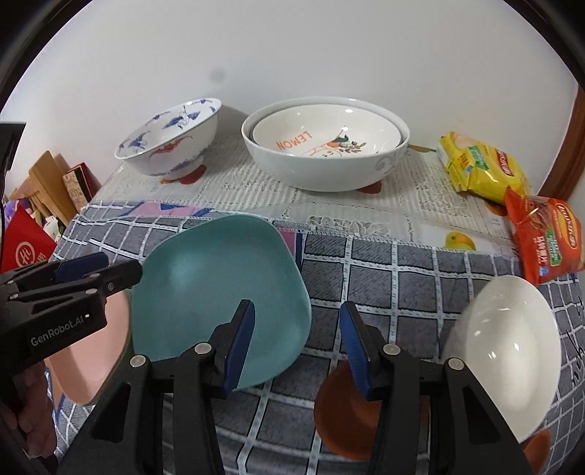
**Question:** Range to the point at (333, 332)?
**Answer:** 0.158 m

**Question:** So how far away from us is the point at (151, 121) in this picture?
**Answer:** 0.291 m

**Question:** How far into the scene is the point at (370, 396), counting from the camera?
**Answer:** 0.059 m

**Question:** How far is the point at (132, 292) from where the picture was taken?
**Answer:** 0.153 m

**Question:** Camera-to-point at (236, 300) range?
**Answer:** 0.176 m

